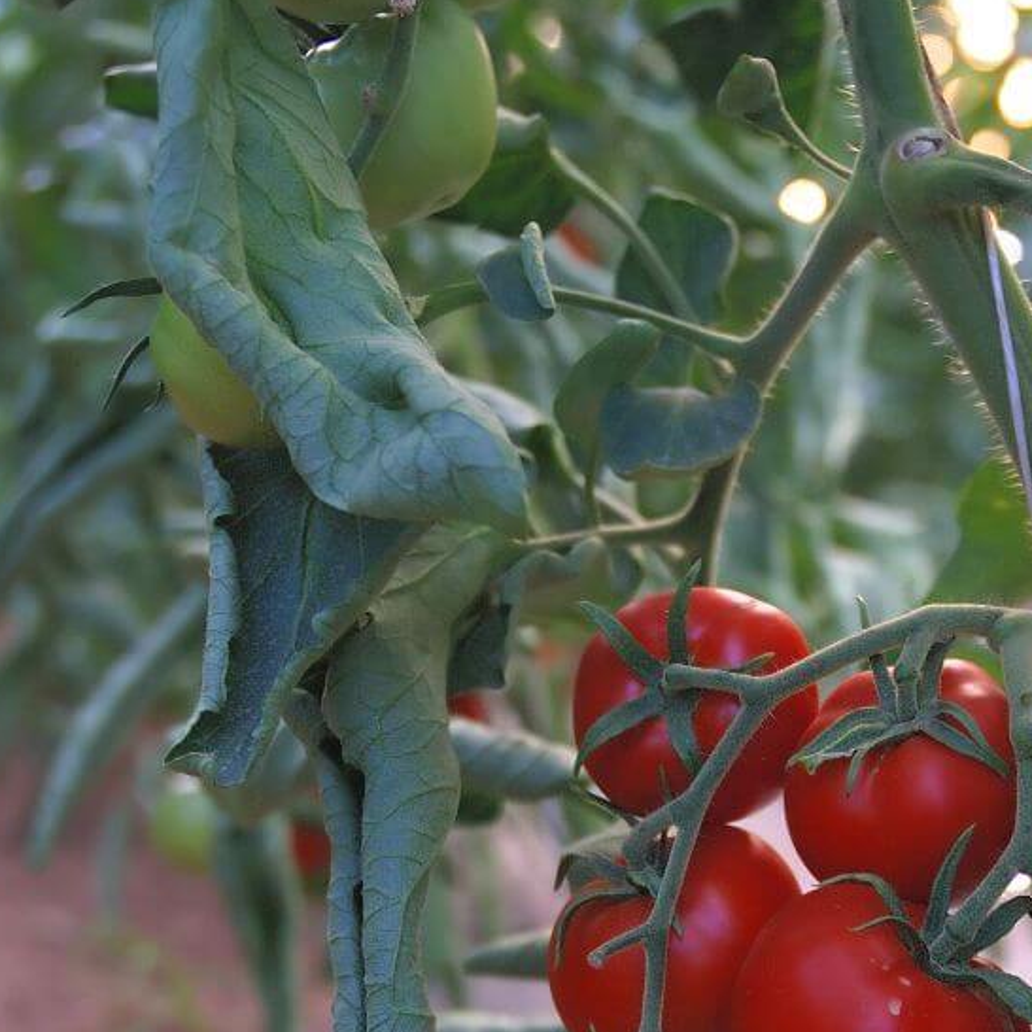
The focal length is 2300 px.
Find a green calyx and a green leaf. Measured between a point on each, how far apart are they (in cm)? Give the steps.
Green calyx: at (902, 719), depth ≈ 51.6 cm
Green leaf: at (392, 887), depth ≈ 48.8 cm
Offset across the image ≈ 11.7 cm
Depth offset = 51.6 - 48.8 = 2.8 cm
Total distance = sqrt(offset across the image^2 + depth offset^2) = sqrt(11.7^2 + 2.8^2) = 12.0 cm
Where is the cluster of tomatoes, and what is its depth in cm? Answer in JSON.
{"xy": [881, 860], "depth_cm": 52.3}
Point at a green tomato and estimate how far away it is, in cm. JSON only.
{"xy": [420, 116], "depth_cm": 53.6}
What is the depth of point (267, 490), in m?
0.504
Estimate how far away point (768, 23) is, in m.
0.730
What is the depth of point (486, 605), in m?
0.587
